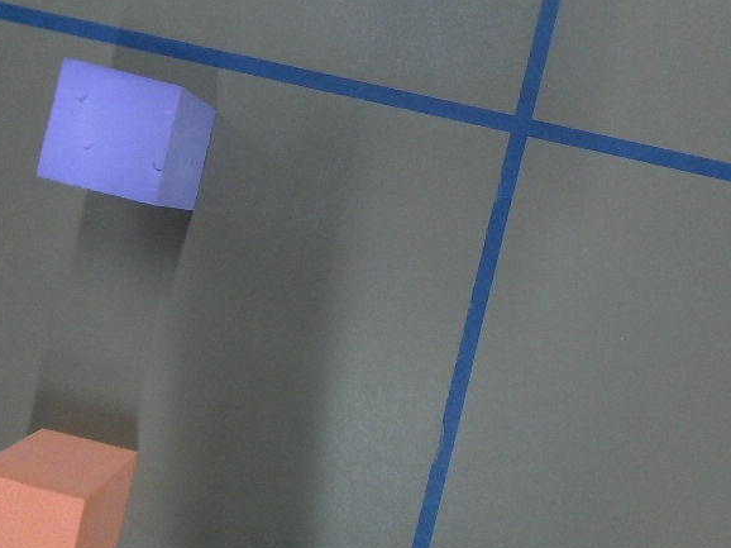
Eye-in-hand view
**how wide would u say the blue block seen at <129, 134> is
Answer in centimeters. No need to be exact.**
It measures about 8 cm.

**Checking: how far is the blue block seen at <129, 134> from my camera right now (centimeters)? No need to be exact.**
Close to 29 cm.

